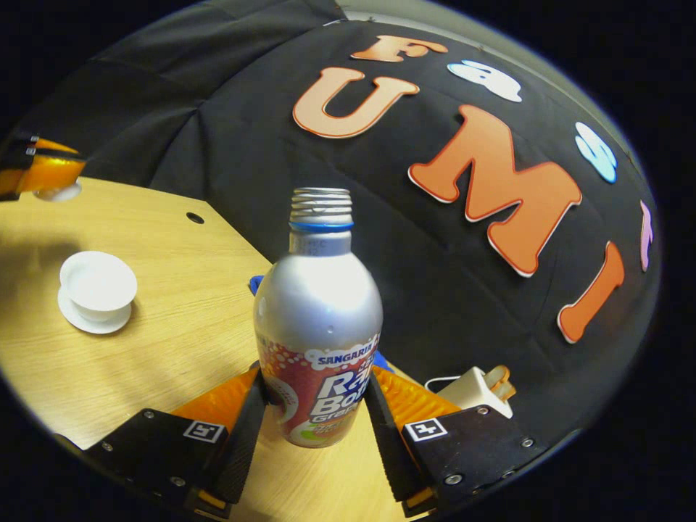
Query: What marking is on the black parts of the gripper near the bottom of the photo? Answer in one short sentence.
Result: Each side has a square black-and-white marker on it.
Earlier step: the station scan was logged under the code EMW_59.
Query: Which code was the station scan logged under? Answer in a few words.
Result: Code EMW_59
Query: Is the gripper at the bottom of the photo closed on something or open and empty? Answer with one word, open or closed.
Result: Closed
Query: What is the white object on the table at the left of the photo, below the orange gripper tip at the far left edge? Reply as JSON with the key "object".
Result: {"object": "white cup on a saucer"}
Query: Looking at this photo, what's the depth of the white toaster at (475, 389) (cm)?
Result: Around 30.3 centimetres.
